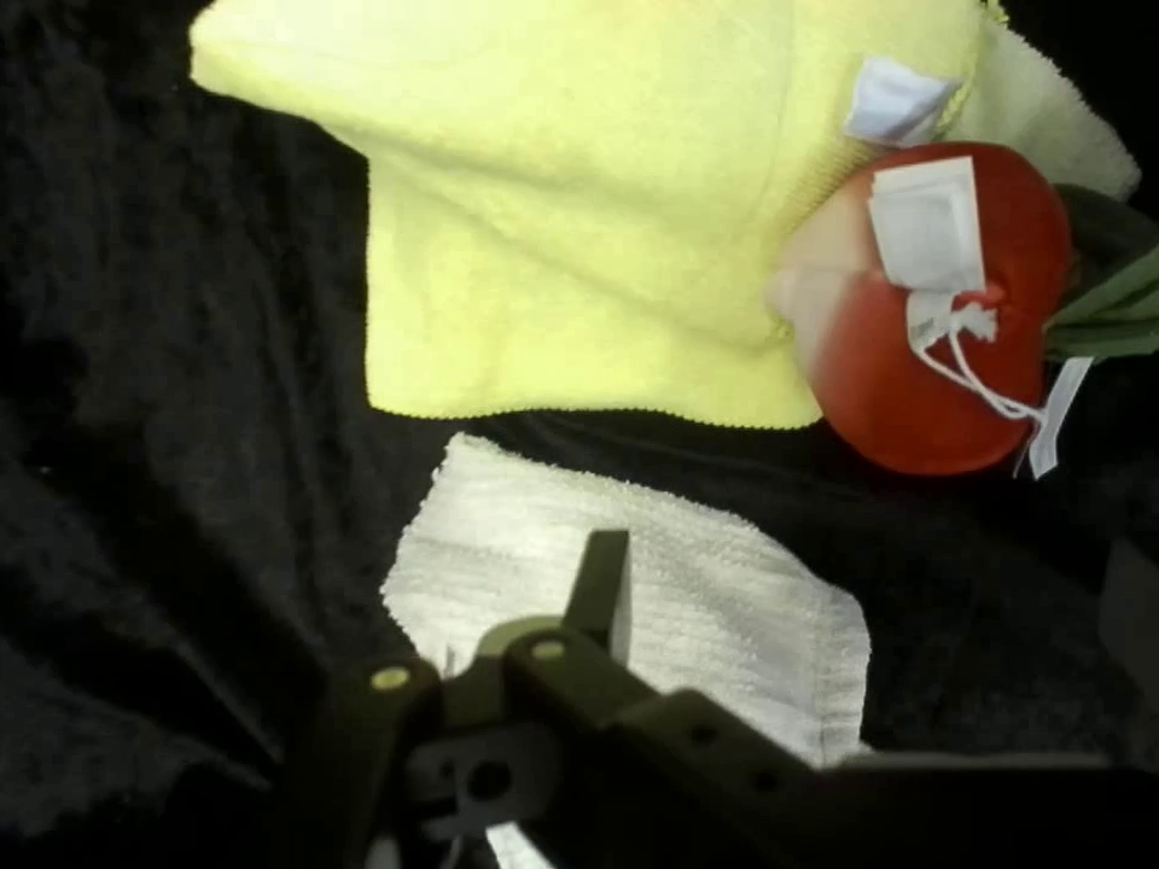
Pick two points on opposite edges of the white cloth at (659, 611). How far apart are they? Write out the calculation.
Actual span ≈ 14.9 cm
Edge pixels: (403, 536), (866, 673)
Span in the image = √((866 - 403)² + (673 - 536)²) = 483 px
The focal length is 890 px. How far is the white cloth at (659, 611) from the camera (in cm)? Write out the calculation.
Distance from the camera = focal length · actual span / span in the image = 890 · 14.9 / 483 = 27.5 cm
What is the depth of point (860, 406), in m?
0.207
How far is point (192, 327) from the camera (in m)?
0.292
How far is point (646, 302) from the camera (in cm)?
23.7
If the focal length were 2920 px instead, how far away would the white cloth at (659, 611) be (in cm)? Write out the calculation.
Distance from the camera = focal length · actual span / span in the image = 2920 · 14.9 / 483 = 90.1 cm
